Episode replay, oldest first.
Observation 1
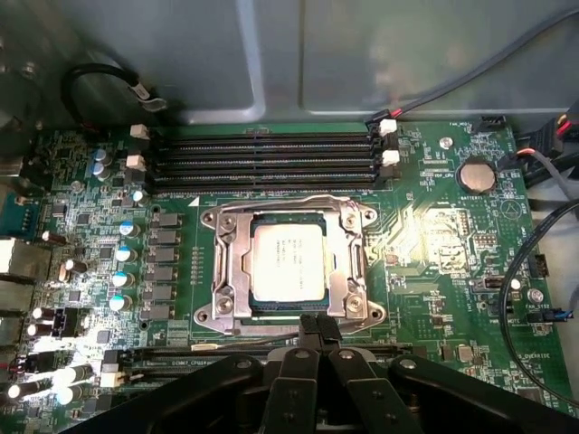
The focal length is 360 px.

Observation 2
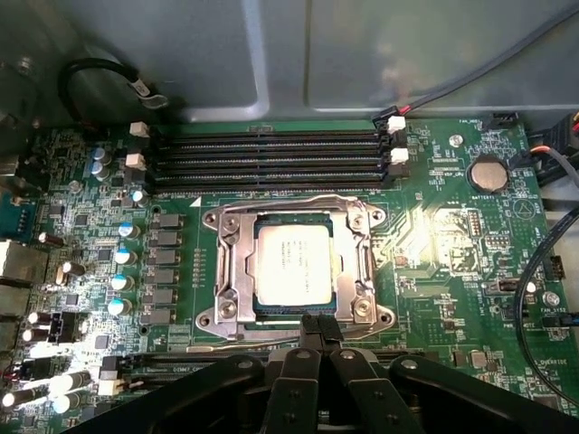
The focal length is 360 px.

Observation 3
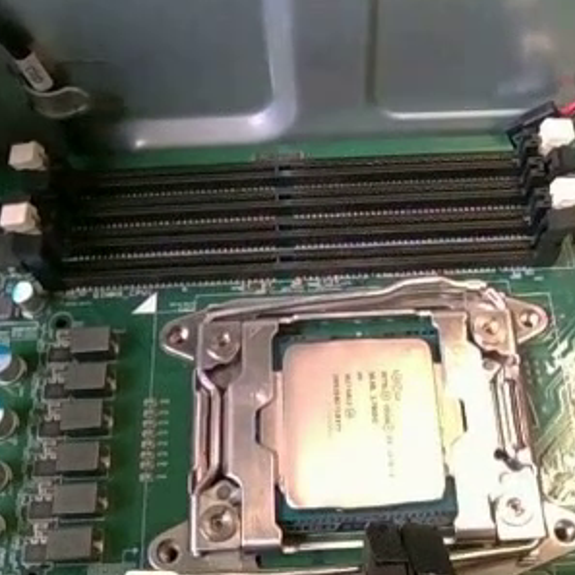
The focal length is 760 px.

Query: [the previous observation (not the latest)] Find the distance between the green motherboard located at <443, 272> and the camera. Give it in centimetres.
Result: 19.4
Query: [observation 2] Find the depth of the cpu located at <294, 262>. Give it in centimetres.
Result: 19.0
